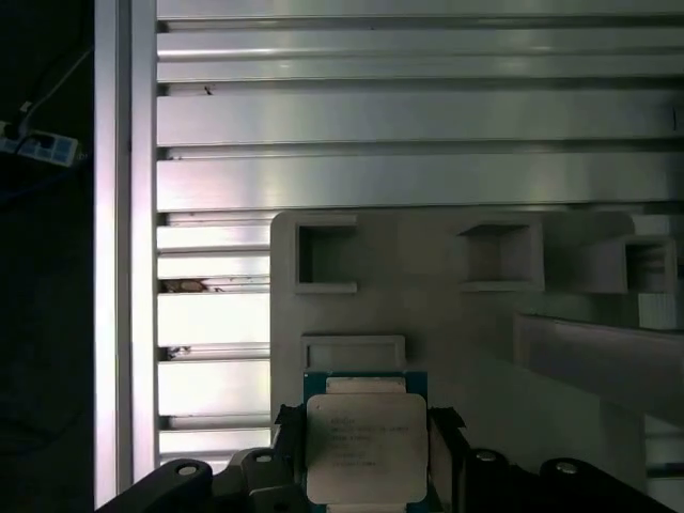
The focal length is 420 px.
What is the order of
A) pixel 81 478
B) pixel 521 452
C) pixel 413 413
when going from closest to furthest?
pixel 413 413
pixel 521 452
pixel 81 478

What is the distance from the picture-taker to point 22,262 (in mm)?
1044

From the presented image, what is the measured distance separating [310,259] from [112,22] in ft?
0.618

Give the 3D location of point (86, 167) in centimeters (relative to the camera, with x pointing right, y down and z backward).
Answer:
(-64.6, -23.8, -105.6)

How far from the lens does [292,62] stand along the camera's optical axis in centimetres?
25.7

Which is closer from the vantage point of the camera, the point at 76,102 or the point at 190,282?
the point at 190,282

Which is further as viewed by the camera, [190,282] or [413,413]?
[190,282]

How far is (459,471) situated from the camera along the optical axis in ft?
0.358

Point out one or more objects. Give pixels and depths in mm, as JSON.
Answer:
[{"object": "grey tray", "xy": [450, 320], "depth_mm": 245}, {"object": "chip", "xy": [368, 454], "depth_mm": 143}]

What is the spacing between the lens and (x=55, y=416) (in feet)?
3.389

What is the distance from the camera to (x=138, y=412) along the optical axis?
0.244 meters

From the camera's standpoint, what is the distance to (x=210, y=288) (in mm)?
252

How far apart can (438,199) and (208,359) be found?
167mm

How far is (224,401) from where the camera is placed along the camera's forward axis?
246 millimetres

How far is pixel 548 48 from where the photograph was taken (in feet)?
0.859

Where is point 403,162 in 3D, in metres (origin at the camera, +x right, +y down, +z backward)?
(0.037, -0.060, -0.255)

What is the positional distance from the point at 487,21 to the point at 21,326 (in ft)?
3.999

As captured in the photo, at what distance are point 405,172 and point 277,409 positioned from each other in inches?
6.20
